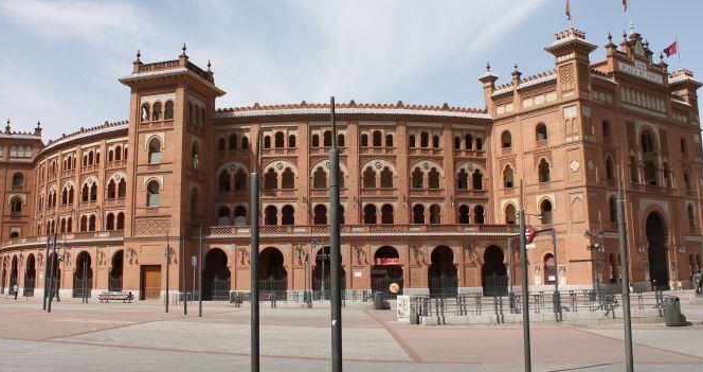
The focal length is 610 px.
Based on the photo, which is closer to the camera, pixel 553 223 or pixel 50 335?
pixel 50 335

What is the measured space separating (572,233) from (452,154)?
12.7 metres

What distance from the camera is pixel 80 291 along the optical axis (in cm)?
5444

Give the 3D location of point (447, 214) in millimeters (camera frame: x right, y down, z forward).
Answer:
(8656, 2583, 55556)

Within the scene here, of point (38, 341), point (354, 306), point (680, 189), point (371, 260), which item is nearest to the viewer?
point (38, 341)

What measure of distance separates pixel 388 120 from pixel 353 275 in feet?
48.5

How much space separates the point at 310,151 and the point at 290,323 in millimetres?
30527

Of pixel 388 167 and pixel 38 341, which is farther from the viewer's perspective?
pixel 388 167

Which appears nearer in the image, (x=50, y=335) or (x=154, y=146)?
(x=50, y=335)

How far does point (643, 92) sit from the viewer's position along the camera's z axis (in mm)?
58410

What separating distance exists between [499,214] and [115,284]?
34961 millimetres

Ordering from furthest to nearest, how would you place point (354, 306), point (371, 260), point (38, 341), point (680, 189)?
point (680, 189) > point (371, 260) > point (354, 306) > point (38, 341)

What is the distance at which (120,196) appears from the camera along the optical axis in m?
56.6

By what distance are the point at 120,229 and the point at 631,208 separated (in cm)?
4535

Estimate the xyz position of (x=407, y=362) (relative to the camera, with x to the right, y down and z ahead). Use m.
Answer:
(1.36, 4.32, 15.03)

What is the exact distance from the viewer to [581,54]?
5215 centimetres

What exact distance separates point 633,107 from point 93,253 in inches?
2002

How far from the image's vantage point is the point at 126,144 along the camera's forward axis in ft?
187

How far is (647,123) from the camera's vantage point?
191 feet

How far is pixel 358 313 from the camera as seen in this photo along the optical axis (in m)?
33.5

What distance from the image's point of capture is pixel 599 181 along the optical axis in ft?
170

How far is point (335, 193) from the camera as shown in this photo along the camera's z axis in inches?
341

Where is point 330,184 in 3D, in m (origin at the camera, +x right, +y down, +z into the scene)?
(-0.30, -0.02, 8.82)
